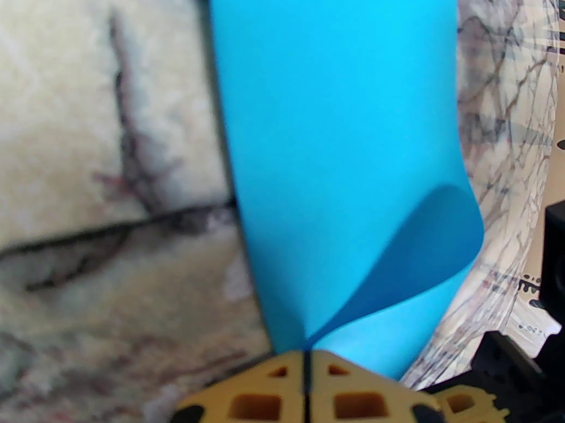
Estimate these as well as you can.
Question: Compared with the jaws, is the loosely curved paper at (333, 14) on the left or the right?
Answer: right

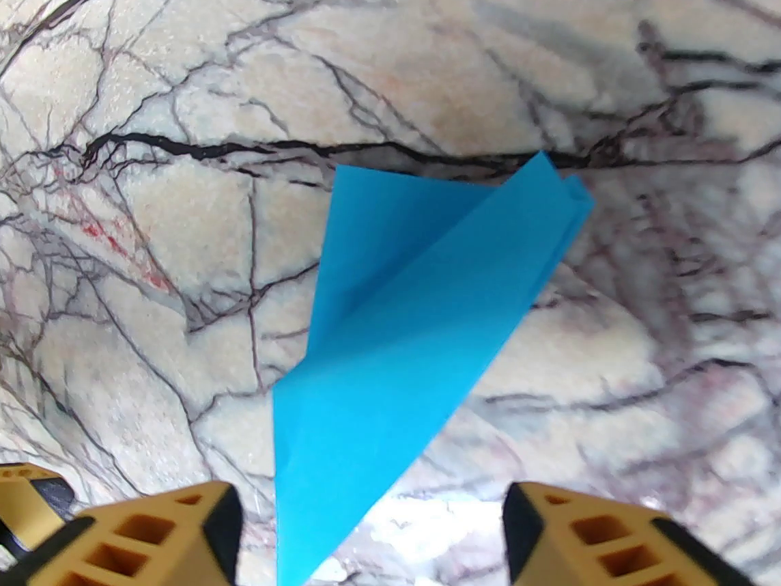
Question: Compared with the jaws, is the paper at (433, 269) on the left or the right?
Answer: right

